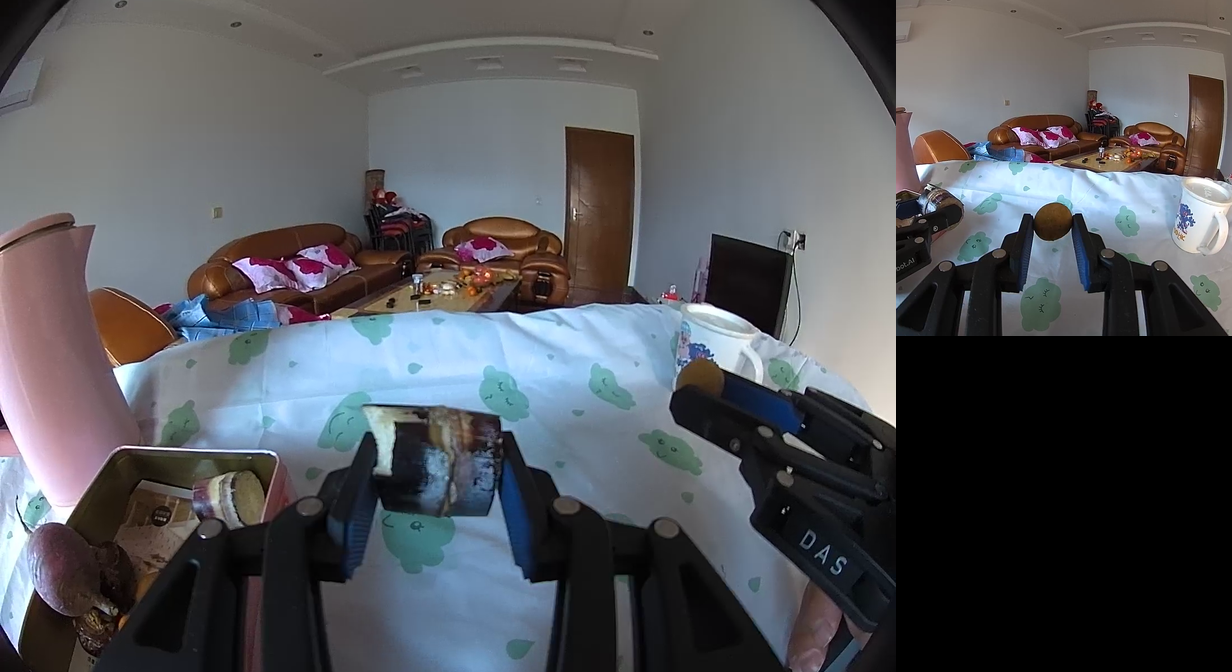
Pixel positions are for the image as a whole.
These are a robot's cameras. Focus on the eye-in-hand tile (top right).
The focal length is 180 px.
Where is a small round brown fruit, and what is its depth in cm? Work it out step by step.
Location: (1053, 225)
Endpoints: (1044, 205), (1060, 238)
Apparent size = sqrt((1060 - 1044)**2 + (238 - 205)**2) = 37 px
Actual size ~ 2.5 cm
Depth = focal length * actual size / apparent size = 180 * 2.5 / 37 = 12.2 cm
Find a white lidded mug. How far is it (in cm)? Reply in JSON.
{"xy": [1201, 214], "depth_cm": 17.3}
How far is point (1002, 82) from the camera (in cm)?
263.2
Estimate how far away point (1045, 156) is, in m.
2.31
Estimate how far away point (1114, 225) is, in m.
0.28
